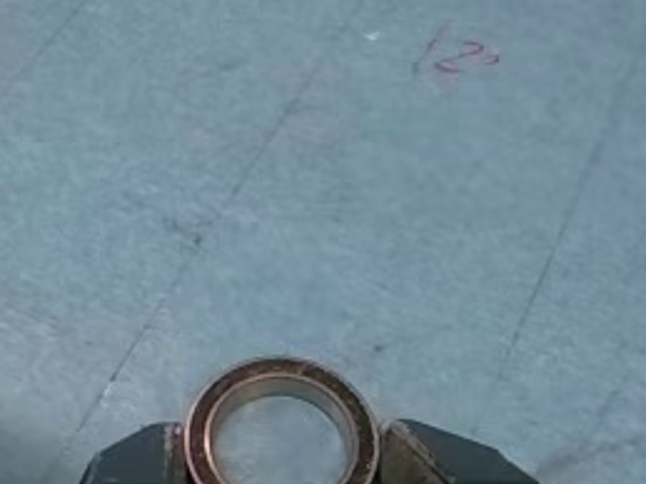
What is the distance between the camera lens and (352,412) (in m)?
0.110

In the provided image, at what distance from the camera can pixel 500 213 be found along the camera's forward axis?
0.440 feet

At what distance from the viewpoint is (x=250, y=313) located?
0.119 metres

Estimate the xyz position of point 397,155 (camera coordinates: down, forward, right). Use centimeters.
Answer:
(-1.1, 13.8, 1.0)

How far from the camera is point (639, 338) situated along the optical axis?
12.5 cm

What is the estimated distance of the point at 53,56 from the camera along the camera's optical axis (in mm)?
141

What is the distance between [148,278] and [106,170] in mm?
18

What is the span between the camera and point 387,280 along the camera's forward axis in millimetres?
125

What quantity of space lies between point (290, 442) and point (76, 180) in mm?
46

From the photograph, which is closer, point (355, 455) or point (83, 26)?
point (355, 455)

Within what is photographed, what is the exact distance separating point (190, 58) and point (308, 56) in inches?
0.67

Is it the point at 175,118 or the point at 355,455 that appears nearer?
the point at 355,455

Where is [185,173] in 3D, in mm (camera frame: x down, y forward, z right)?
(-9, 131, -18)

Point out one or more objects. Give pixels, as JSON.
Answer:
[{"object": "small dark ring", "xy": [280, 452]}]

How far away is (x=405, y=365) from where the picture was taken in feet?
0.388

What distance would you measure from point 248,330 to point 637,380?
4.6 cm

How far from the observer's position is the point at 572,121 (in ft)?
0.479
